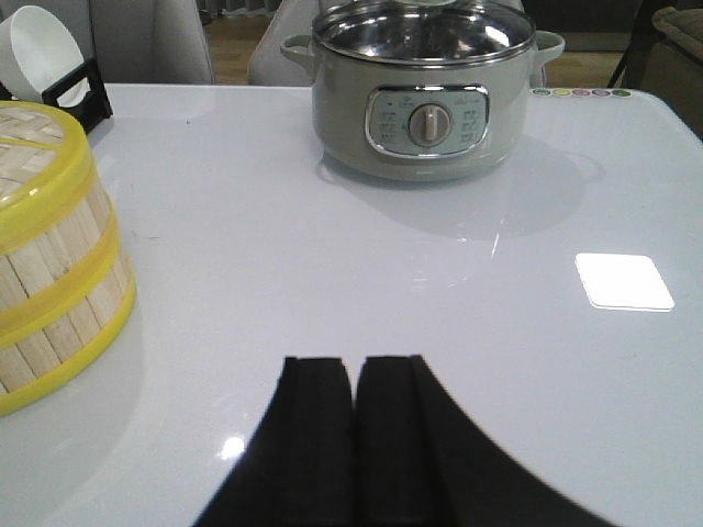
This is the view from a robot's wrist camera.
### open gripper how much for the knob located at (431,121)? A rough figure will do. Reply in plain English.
roughly 4 centimeters

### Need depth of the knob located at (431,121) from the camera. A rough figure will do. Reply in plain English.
That's 52 centimeters.

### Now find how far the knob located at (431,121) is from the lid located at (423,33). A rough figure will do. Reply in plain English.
It's about 20 centimeters.

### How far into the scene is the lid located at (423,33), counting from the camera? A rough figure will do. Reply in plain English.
The lid located at (423,33) sits about 66 centimeters away.

